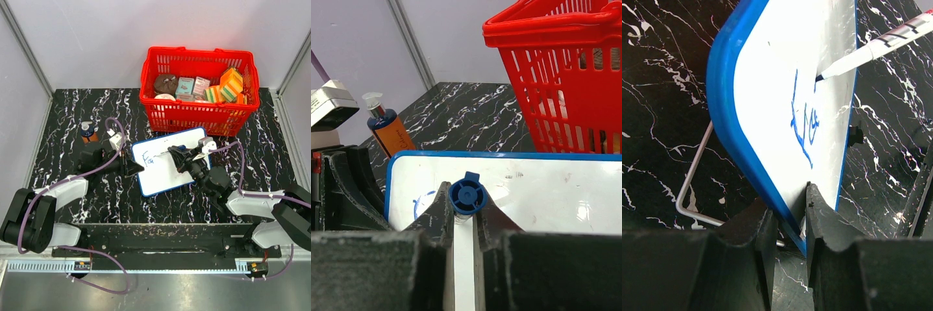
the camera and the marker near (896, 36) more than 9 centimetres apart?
yes

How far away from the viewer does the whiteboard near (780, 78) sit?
10.0 centimetres

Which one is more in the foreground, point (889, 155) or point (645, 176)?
point (645, 176)

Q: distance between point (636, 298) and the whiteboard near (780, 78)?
8.6 centimetres

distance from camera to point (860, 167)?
32.7 centimetres

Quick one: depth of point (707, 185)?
22.7 centimetres

